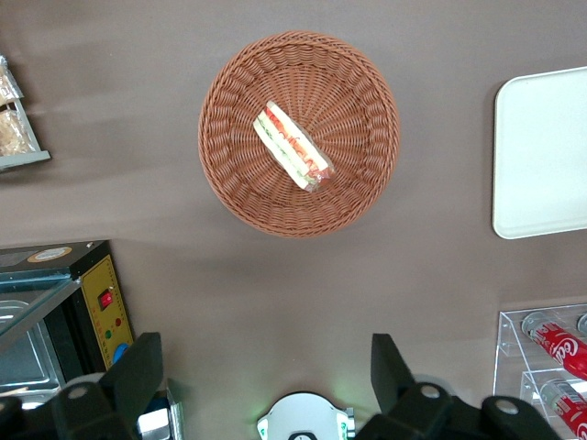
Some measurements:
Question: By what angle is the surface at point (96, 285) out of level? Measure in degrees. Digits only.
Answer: 88

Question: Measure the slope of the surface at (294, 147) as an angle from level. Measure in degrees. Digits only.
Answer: 41

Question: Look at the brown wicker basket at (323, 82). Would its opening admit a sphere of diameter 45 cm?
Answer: No

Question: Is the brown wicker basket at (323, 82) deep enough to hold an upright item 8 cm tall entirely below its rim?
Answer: No

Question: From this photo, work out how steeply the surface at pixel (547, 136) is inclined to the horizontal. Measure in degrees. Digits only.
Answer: 0

